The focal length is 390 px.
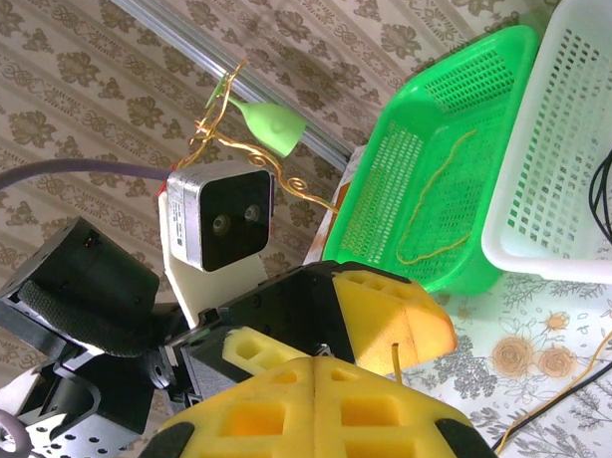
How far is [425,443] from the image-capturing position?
0.189ft

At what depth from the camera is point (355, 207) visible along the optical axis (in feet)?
1.99

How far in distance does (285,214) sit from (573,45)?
631 mm

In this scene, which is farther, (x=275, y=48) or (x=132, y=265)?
(x=275, y=48)

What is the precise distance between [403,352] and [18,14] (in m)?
0.86

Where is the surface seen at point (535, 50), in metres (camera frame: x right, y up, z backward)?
(0.265, 0.206, -0.441)

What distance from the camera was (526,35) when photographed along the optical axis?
0.46 metres

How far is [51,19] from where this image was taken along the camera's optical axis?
2.314 feet

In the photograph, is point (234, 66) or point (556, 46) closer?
point (556, 46)

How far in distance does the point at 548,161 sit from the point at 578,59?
0.13m

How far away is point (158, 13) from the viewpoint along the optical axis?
2.516 feet

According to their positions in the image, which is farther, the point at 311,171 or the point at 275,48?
the point at 311,171

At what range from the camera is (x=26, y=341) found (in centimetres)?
20.5

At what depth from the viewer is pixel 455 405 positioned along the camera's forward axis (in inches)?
15.98

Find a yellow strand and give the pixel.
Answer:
[436,253]

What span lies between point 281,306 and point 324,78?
0.67 meters

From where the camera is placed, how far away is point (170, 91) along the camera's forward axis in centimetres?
80.4

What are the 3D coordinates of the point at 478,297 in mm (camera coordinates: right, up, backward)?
(201, -79, -449)
